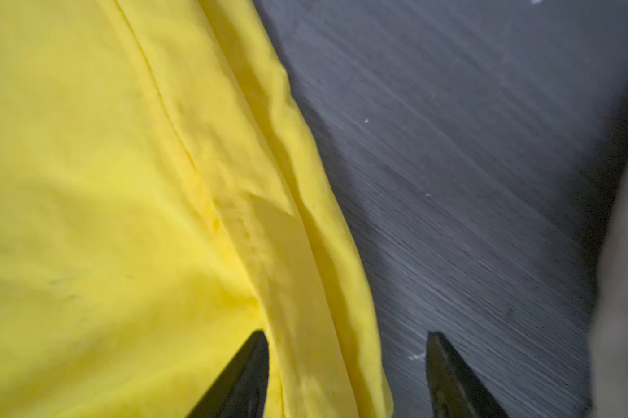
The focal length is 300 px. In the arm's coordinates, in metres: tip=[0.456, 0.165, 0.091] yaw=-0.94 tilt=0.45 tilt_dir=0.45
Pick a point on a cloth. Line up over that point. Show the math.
Cloth: pixel (141, 226)
Where the gripper would land: (335, 274)
Offset right in the picture: about -0.092 m
Offset up in the picture: about 0.026 m
Picture right, in the arm's axes = (cos(yaw), sin(yaw)) = (cos(-0.94), sin(-0.94)) = (0.590, -0.808)
Picture up, in the arm's axes = (-sin(yaw), cos(yaw)) = (0.808, 0.590)
Move = offset right * picture right + offset up * picture up = -0.092 * (0.590, -0.808) + 0.026 * (0.808, 0.590) = (-0.033, 0.090) m
New position = tip + move = (0.456, 0.165) + (-0.033, 0.090) = (0.423, 0.255) m
Distance to move = sqrt((-0.033)^2 + 0.090^2) = 0.096 m
Already lined up (within 0.02 m)? 0.096 >= 0.02, so no
